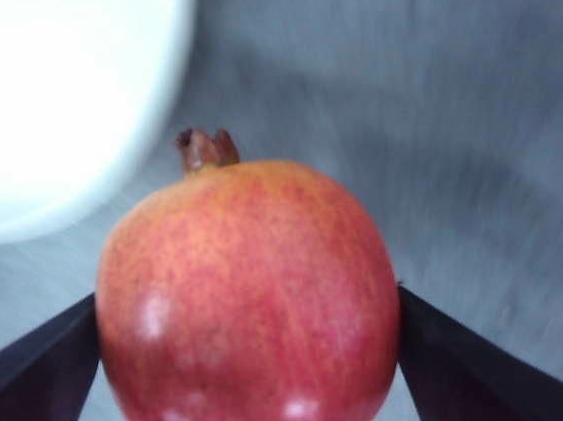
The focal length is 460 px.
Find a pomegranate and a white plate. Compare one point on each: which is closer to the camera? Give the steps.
Pomegranate: pixel (247, 298), depth ≈ 8.8 cm
White plate: pixel (52, 56), depth ≈ 18.8 cm
Compare the depths: 8.8 < 18.8
Closer to the camera: pomegranate
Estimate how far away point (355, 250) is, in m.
0.10
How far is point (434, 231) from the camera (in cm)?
17.2
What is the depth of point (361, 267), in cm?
9.6
